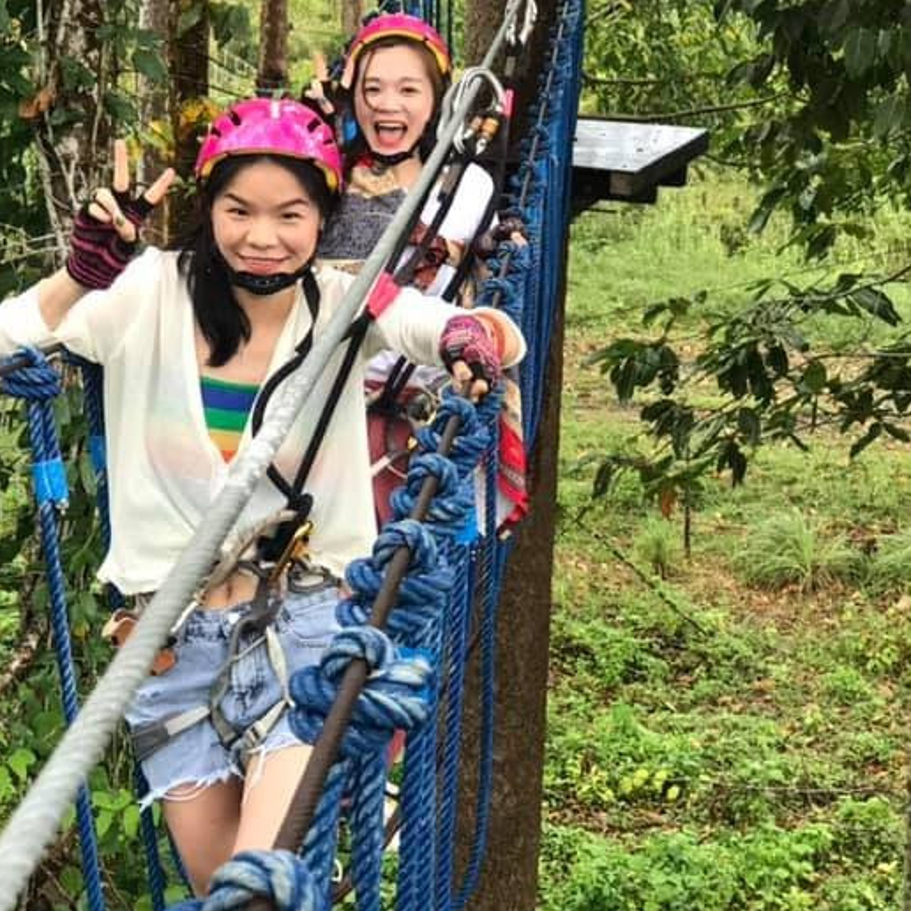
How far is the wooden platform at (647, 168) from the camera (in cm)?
376.6
